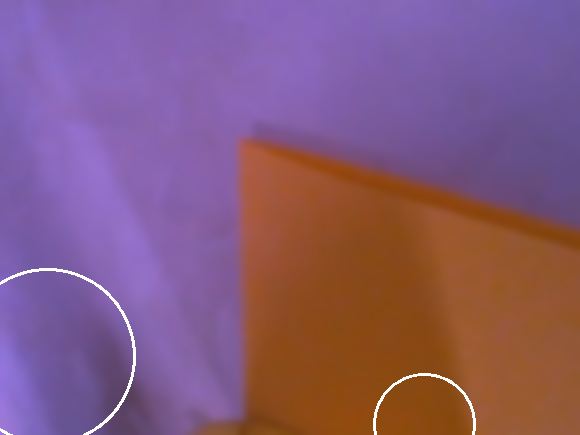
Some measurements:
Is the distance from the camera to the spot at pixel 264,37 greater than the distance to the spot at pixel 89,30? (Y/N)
N
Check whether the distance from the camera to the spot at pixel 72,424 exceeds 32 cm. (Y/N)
N
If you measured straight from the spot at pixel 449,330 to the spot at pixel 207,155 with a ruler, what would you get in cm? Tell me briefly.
roughly 3.9 cm
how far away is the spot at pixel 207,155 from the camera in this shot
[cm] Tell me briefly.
8.6 cm from the camera.
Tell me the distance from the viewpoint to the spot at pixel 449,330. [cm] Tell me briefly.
6.4 cm or so.
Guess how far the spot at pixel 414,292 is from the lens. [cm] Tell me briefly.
Approximately 6.5 cm.
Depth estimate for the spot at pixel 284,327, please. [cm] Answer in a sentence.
That's 8.0 cm.
